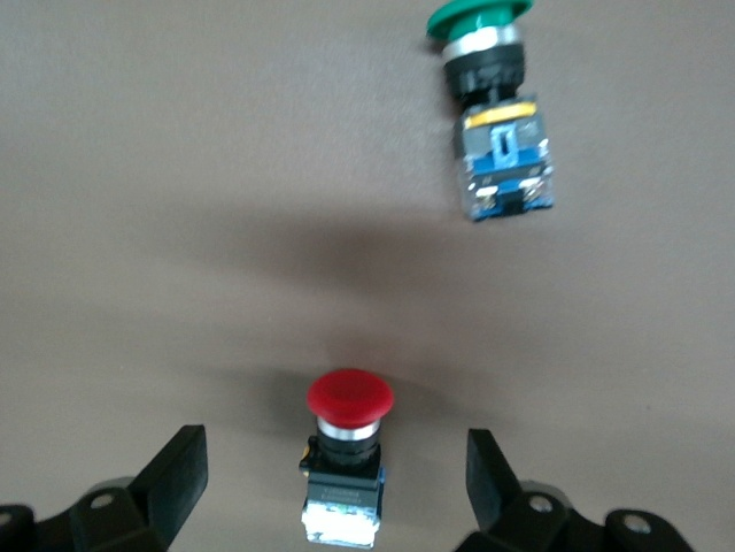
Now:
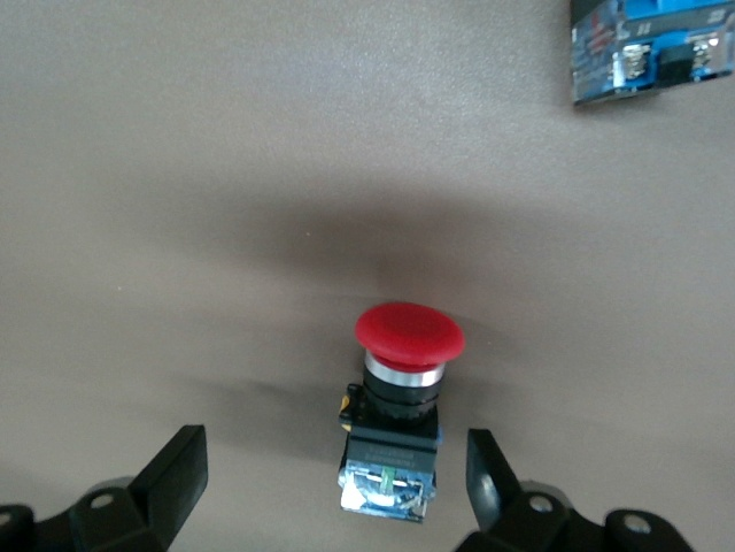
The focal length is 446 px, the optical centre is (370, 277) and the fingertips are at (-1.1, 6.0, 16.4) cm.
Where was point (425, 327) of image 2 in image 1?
[362, 392]
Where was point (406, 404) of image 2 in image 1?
[350, 454]
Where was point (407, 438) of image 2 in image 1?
[353, 480]
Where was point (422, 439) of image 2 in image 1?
[364, 481]
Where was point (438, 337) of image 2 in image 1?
[372, 399]
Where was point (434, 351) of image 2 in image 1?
[370, 410]
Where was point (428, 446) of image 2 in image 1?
[370, 486]
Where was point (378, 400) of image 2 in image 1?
[328, 452]
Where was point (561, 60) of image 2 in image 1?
[450, 183]
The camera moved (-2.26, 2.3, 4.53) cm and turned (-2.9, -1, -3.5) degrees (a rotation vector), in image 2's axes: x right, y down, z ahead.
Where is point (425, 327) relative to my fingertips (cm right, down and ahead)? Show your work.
In image 1: (362, 392)
Lens distortion: small
Corrected for the turn = (362, 392) rotated by (2.9, 1, 3.5) degrees = (364, 368)
Parallax in x = 364 - 425 = -61 px
Pixels from centre = 364 - 370 = -6 px
Depth = (focal length * move right - pixels from centre * move ahead) / parallax = (446 * (-2.26) - (-6) * 4.53) / (-61) = (-1007.96 - (-27.18)) / (-61) = -980.78 / (-61) = 16.1 cm
Right of the camera = (x - centre x) * depth / focal length = (425 - 370) * 16.1 / 446 = 2.0 cm
Down from the camera = (y - centre y) * depth / focal length = (327 - 277) * 16.1 / 446 = 1.8 cm
From the fingertips = (right, down, depth) - fingertips = (2.0, 1.8, 16.1) - (-1.1, 6.0, 16.4) = (3.1, -4.2, -0.3) cm
Would closing now pinch that exact spot? no
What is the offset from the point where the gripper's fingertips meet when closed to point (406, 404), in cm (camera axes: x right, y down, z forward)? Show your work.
In image 1: (350, 454)
Lens distortion: small
Corrected for the turn = (350, 454) rotated by (2.9, 1, 3.5) degrees = (348, 427)
Parallax in x = 348 - 406 = -58 px
Pixels from centre = 348 - 370 = -22 px
Depth = (focal length * move right - pixels from centre * move ahead) / parallax = (446 * (-2.26) - (-22) * 4.53) / (-58) = (-1007.96 - (-99.66)) / (-58) = -908.3 / (-58) = 15.7 cm
Right of the camera = (x - centre x) * depth / focal length = (406 - 370) * 15.7 / 446 = 1.3 cm
Down from the camera = (y - centre y) * depth / focal length = (404 - 277) * 15.7 / 446 = 4.5 cm
From the fingertips = (right, down, depth) - fingertips = (1.3, 4.5, 15.7) - (-1.1, 6.0, 16.4) = (2.4, -1.5, -0.7) cm
Would closing now pinch that exact spot? maybe
